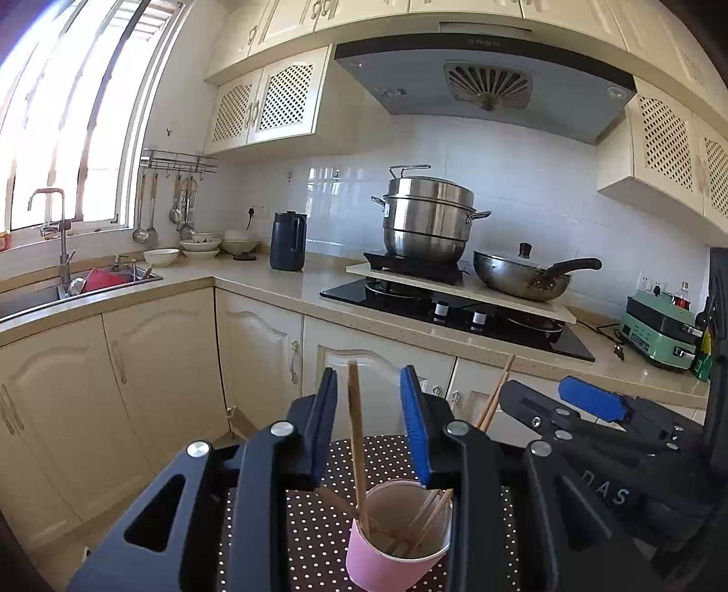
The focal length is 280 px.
[request] Do you think the surface at <336, 358> or the surface at <242, 354> is closer to the camera? Use a full sentence.
[reply] Comparing the surface at <336, 358> with the surface at <242, 354>, the nearer to the camera is the surface at <336, 358>.
[request] Do you think the surface at <482, 364> or the surface at <379, 188> is closer to the camera? Use a full sentence.
[reply] Comparing the surface at <482, 364> with the surface at <379, 188>, the nearer to the camera is the surface at <482, 364>.
[request] Do you think the surface at <321, 160> or the surface at <490, 116> is closer to the camera? Use a full sentence.
[reply] Comparing the surface at <321, 160> with the surface at <490, 116>, the nearer to the camera is the surface at <490, 116>.
[request] What is the distance between the camera and the surface at <227, 372>? Use a full sentence.
[reply] The camera sees the surface at <227, 372> at a depth of 38.3 in.
[request] I'd like to know the distance between the surface at <379, 188> and the surface at <227, 372>. Use a full sentence.
[reply] The surface at <379, 188> and the surface at <227, 372> sit about 39.3 in from each other.
[request] Tell me how far it is between the surface at <482, 364> and the surface at <336, 358>. Use a full sentence.
[reply] The distance separating the surface at <482, 364> and the surface at <336, 358> is roughly 14.4 in.
